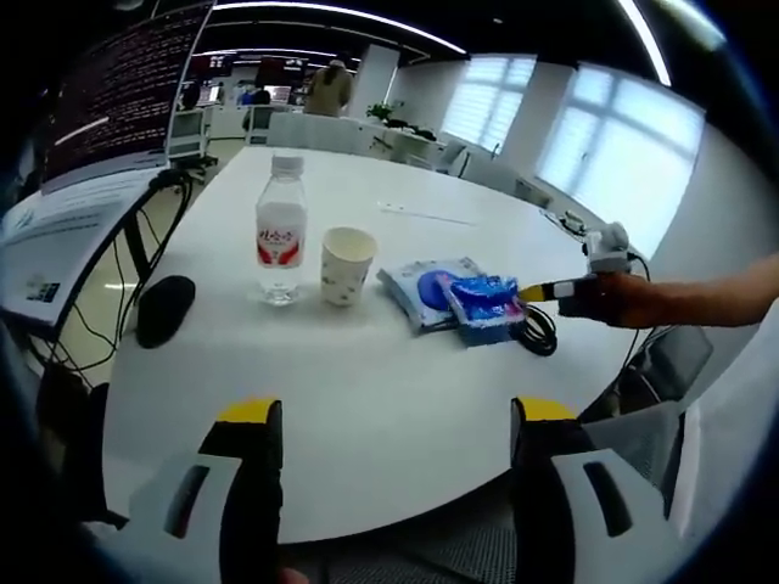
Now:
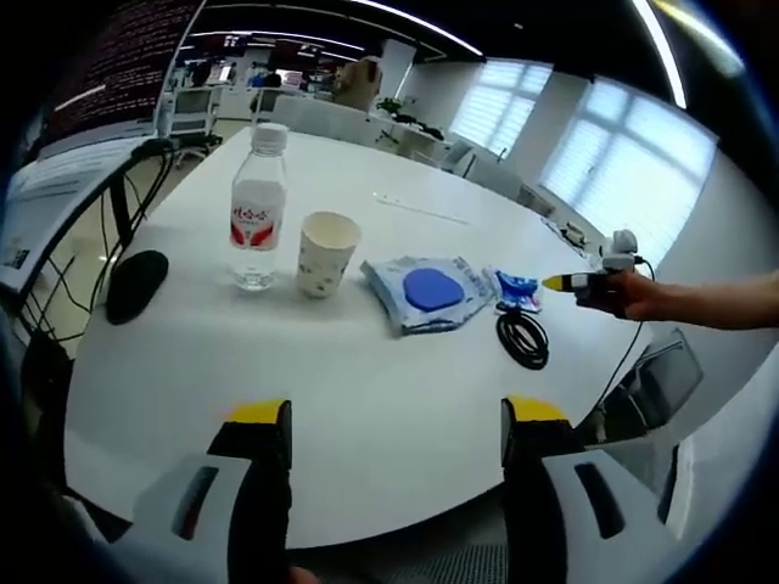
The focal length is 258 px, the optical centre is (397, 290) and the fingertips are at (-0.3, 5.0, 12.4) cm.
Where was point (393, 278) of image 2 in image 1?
[408, 282]
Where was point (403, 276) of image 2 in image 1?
[416, 280]
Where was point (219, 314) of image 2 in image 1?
[249, 330]
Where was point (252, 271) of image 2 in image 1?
[278, 287]
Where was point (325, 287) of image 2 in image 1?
[349, 297]
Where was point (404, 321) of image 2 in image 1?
[423, 320]
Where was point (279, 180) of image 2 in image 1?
[299, 202]
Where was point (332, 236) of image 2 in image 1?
[353, 250]
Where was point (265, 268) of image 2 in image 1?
[291, 283]
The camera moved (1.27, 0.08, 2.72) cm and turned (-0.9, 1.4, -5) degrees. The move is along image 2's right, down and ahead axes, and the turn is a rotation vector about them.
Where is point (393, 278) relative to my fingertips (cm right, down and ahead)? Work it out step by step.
Same point in image 1: (408, 282)
Lens distortion: too large to triangulate
Depth by eye ≈ 34.7 cm
Right of the camera = (x - centre x) * depth / focal length = (393 - 397) * 34.7 / 258 = -0.5 cm
Down from the camera = (y - centre y) * depth / focal length = (278 - 290) * 34.7 / 258 = -1.6 cm
Offset = (right, down, depth) - fingertips = (-0.5, -1.6, 34.7) - (-0.3, 5.0, 12.4) = (-0.2, -6.6, 22.3) cm
Between the fingers? no
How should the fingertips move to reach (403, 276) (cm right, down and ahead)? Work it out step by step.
Same point in image 1: (416, 280)
Lens distortion: small
Without the rotation = (416, 280) rotated by (0.9, -1.4, 5) degrees = (411, 277)
Disparity in x = 411 - 403 = 8 px, too small to triangulate
Depth by eye ≈ 35.9 cm
Right of the camera = (x - centre x) * depth / focal length = (403 - 397) * 35.9 / 258 = 0.8 cm
Down from the camera = (y - centre y) * depth / focal length = (276 - 290) * 35.9 / 258 = -1.9 cm
Offset = (right, down, depth) - fingertips = (0.8, -1.9, 35.9) - (-0.3, 5.0, 12.4) = (1.1, -6.9, 23.5) cm
Between the fingers? no
